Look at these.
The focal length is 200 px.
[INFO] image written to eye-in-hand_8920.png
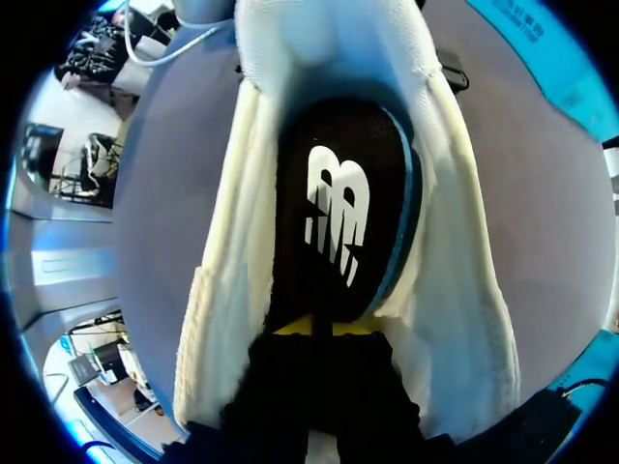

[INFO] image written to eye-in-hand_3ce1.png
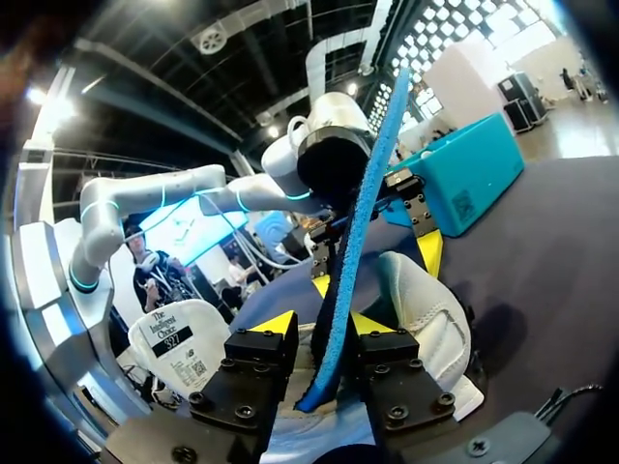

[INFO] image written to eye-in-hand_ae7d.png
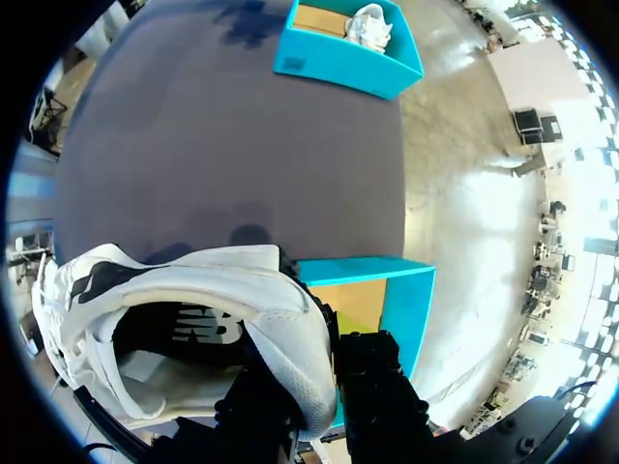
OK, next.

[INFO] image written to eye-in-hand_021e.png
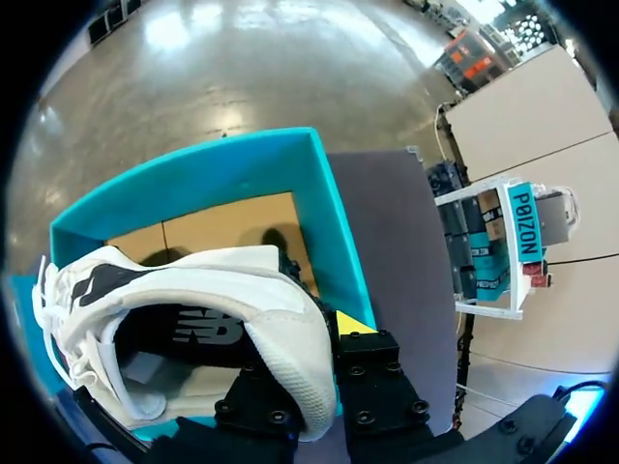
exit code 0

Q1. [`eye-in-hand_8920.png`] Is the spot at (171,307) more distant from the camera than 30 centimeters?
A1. No

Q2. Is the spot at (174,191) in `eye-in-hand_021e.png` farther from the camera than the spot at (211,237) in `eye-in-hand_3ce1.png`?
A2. No

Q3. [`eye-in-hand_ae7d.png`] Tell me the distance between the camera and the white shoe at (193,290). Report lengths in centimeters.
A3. 7 centimeters

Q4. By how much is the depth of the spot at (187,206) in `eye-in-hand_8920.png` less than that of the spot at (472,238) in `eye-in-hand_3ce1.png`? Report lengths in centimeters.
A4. 10 centimeters

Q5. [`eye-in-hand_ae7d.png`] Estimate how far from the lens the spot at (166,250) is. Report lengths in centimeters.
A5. 30 centimeters

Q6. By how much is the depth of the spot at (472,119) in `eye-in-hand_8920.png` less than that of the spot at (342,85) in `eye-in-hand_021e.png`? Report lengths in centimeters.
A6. 125 centimeters

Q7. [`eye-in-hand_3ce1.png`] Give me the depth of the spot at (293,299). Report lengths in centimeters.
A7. 53 centimeters

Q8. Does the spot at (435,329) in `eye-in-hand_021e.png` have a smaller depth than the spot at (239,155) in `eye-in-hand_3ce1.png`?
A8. Yes

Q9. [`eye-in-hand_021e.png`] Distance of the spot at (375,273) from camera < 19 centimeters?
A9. No

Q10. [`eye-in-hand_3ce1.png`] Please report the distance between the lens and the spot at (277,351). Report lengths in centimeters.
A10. 7 centimeters

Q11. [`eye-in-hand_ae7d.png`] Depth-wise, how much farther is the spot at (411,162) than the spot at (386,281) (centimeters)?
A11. 98 centimeters

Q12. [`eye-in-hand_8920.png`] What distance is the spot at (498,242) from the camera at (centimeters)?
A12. 11 centimeters

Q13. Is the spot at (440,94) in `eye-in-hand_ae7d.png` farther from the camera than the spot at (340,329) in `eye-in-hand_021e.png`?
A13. Yes

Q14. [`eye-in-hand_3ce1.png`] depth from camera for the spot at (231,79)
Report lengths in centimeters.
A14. 374 centimeters

